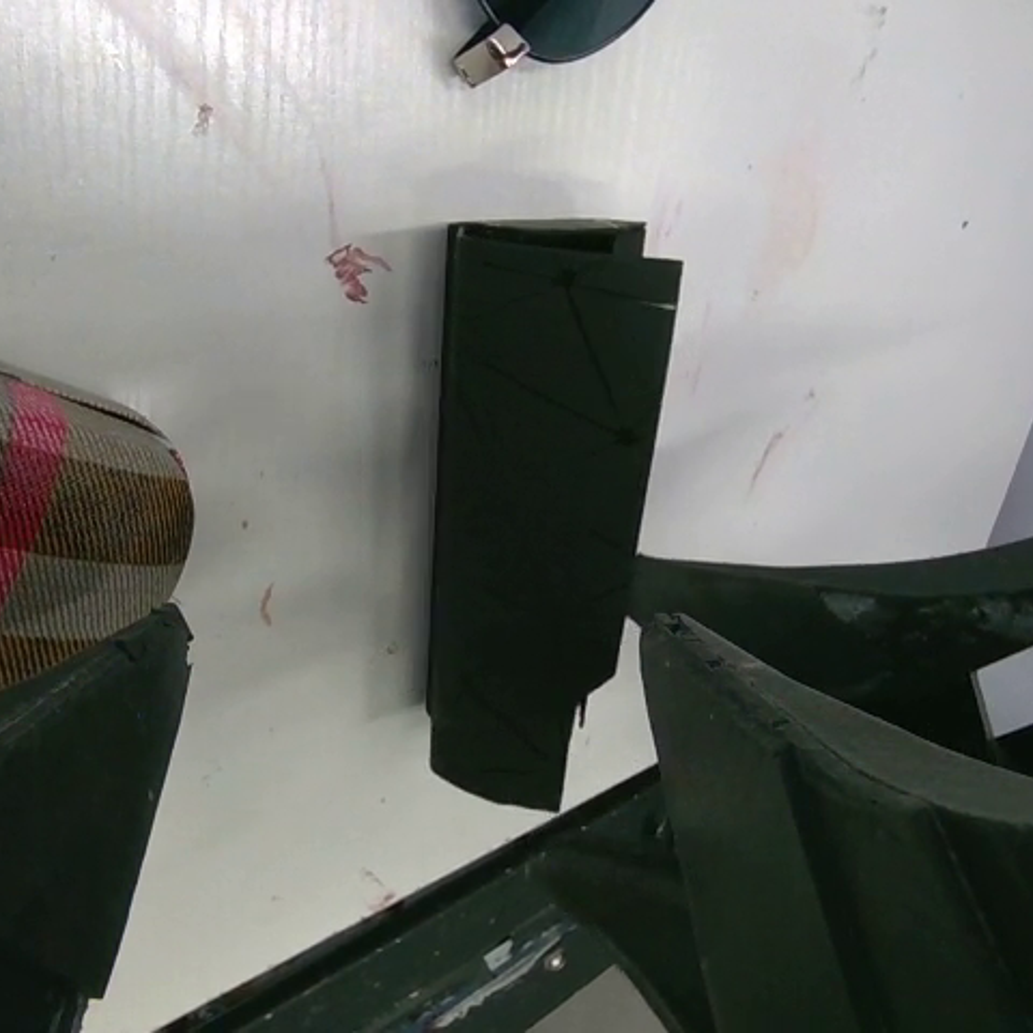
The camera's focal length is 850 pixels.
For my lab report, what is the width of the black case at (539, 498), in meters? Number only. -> 0.056
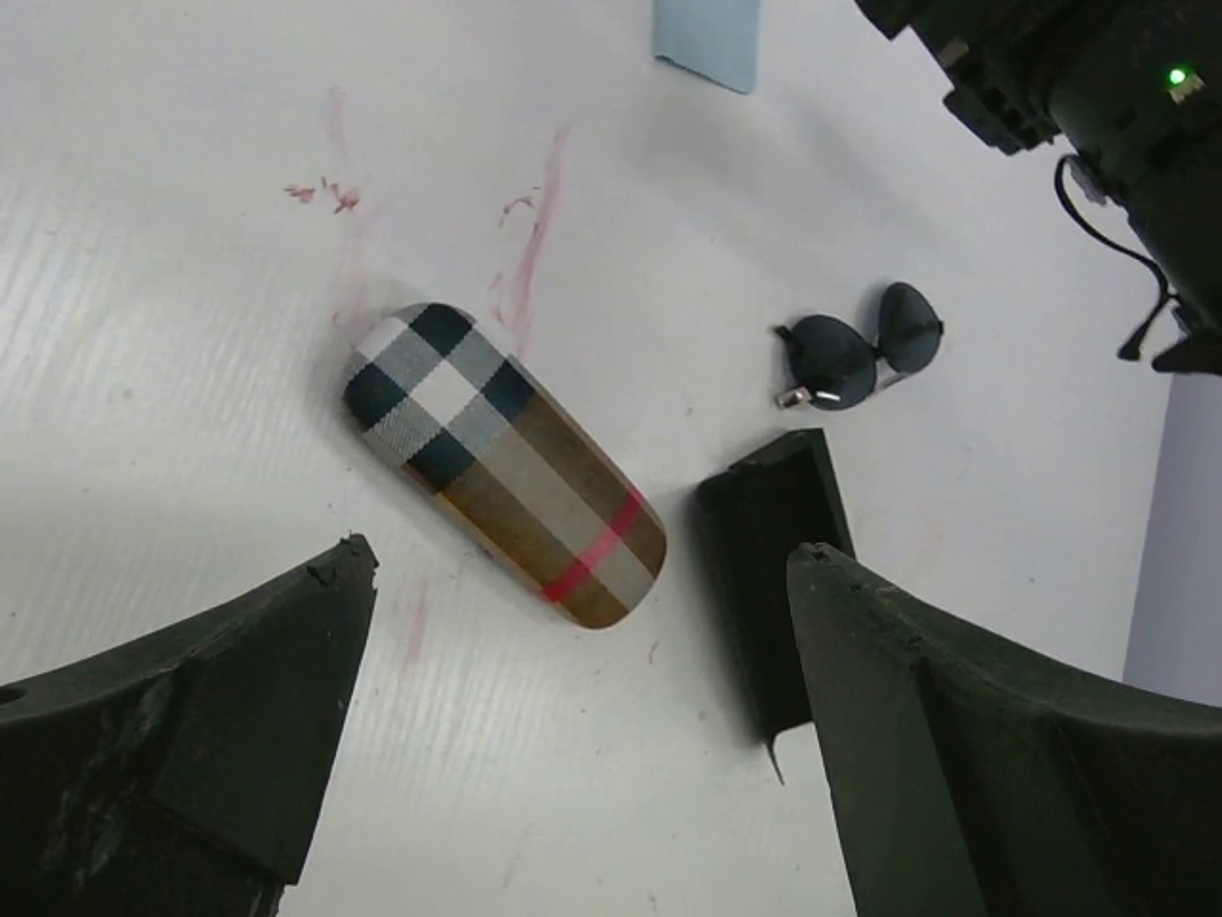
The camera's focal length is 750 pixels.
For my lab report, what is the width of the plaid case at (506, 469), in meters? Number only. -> 0.060
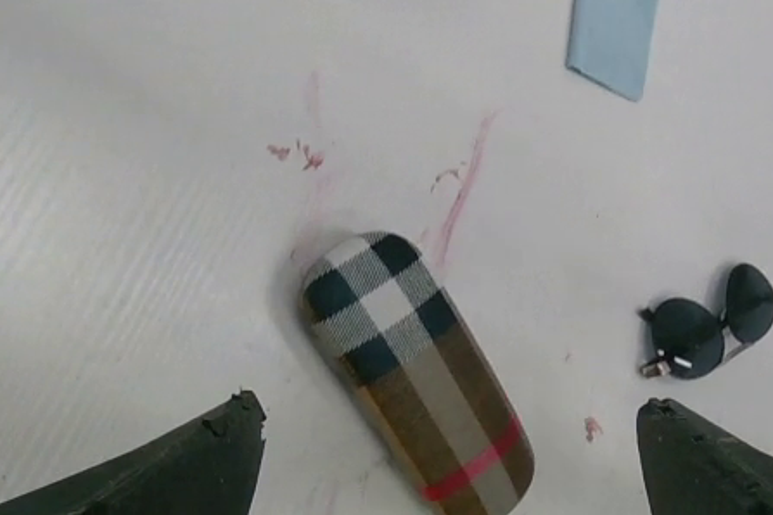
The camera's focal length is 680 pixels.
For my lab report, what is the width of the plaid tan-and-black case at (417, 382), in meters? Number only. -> 0.061
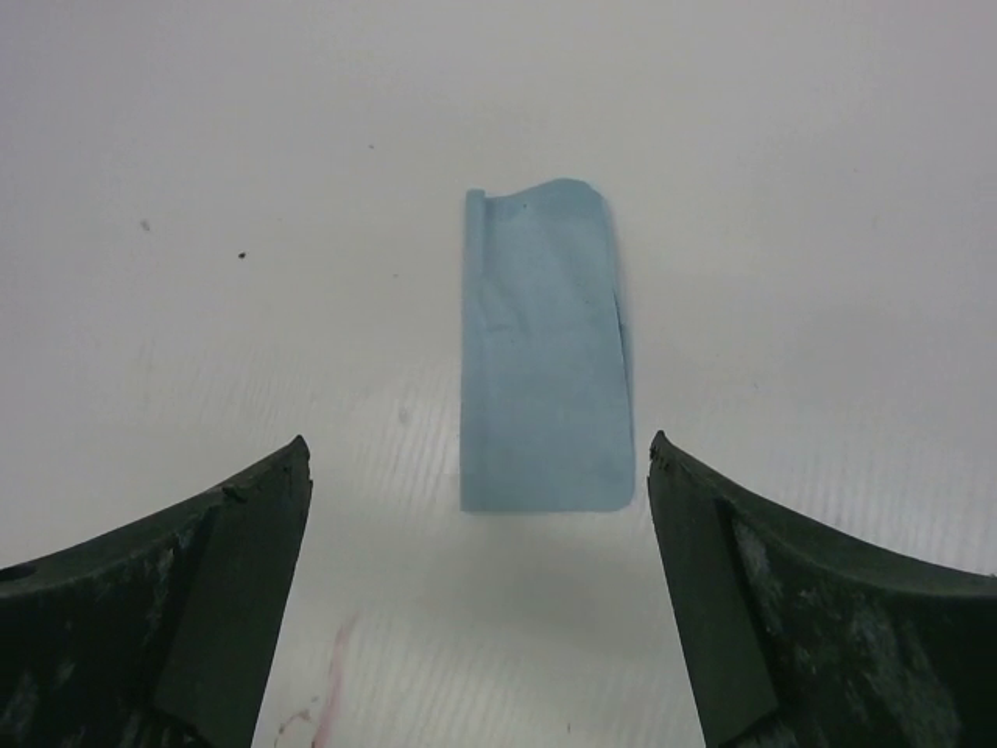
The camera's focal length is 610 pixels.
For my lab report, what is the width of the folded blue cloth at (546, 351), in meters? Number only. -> 0.068
